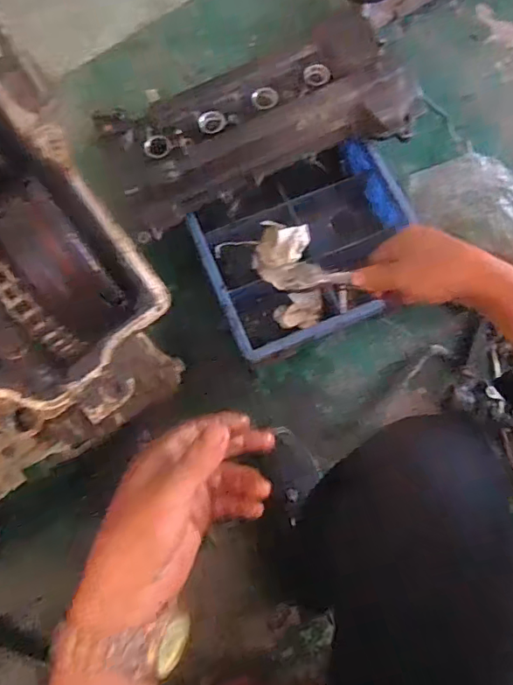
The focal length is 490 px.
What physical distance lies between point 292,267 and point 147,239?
21.8 cm

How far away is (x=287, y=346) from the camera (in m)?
0.77

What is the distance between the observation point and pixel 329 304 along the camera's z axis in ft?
2.52

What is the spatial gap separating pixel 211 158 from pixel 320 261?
0.23m

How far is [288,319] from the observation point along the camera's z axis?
0.77 meters

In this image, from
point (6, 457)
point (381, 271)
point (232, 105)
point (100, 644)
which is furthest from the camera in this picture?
point (232, 105)

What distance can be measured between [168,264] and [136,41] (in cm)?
48.5

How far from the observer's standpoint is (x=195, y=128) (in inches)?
27.86

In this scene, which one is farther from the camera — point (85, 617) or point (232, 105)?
point (232, 105)

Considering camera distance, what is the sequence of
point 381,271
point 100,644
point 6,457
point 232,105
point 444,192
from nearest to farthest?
1. point 100,644
2. point 381,271
3. point 6,457
4. point 232,105
5. point 444,192

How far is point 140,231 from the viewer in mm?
717

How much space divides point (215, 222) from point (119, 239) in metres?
0.48

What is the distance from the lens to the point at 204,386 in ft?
2.52

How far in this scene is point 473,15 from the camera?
0.93m

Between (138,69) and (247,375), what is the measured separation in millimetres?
617

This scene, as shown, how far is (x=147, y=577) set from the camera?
29.2 cm

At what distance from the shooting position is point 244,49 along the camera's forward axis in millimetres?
914

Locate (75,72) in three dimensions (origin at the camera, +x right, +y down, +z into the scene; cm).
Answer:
(-32.9, -49.2, 88.9)

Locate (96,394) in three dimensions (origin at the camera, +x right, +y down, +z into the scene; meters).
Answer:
(-0.088, 0.028, 0.272)

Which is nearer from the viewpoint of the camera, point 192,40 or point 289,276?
point 289,276

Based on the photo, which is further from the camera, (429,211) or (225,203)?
(429,211)

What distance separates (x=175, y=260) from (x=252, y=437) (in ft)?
1.42

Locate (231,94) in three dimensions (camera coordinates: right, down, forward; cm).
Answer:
(-3.7, -36.2, 71.3)
